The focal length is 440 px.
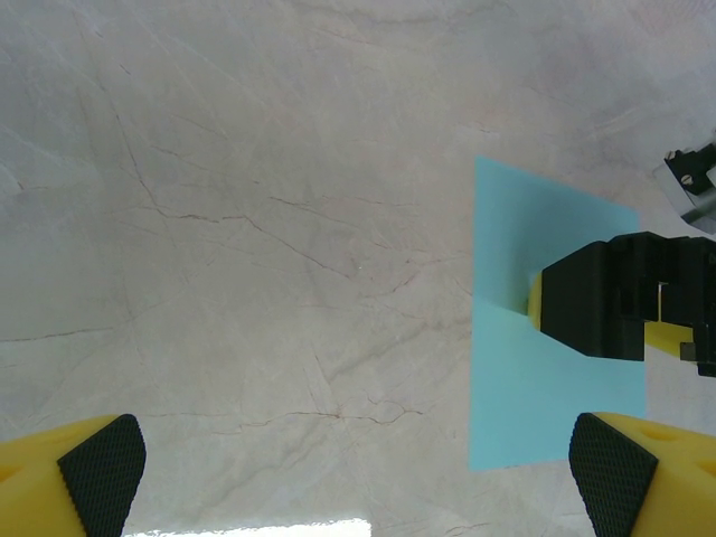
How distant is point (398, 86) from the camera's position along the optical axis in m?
0.251

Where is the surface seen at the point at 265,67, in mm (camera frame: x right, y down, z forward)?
(-41, -98, 211)

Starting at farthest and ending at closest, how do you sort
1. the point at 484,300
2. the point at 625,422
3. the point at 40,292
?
the point at 484,300 > the point at 40,292 > the point at 625,422

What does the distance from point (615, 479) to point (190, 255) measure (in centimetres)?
16.2

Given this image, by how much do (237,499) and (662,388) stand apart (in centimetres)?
35.4

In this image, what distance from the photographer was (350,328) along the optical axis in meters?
0.219

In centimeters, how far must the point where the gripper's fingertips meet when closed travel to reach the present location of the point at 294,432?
11.6

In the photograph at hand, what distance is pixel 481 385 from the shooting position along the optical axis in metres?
0.259

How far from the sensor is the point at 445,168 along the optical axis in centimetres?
26.3

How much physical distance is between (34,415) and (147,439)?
0.128 feet

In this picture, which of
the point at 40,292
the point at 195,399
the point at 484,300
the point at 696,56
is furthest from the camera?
the point at 696,56

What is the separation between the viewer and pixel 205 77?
7.68 inches

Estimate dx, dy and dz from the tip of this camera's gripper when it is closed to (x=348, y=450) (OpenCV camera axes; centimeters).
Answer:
(-0.2, 5.2, 11.9)

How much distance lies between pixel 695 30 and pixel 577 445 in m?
0.575

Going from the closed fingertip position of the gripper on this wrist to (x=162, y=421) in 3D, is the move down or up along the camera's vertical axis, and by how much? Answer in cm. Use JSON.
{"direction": "down", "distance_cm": 2.5}

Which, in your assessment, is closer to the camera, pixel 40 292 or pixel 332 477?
pixel 40 292

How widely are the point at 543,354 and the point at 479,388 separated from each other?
0.062m

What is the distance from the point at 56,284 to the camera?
15.9 centimetres

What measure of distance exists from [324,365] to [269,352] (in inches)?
1.13

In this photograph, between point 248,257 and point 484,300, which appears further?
point 484,300

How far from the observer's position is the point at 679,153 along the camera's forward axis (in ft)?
0.817

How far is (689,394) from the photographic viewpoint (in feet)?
1.255

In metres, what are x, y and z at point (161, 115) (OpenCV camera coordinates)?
(-0.080, -0.065, 0.184)

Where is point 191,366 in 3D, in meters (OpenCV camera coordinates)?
(-0.066, 0.040, 0.180)

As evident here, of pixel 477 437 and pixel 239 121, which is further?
pixel 477 437

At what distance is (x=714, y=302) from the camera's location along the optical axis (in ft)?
0.693

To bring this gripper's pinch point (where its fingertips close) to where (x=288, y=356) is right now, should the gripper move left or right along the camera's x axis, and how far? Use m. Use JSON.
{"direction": "left", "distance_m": 0.030}
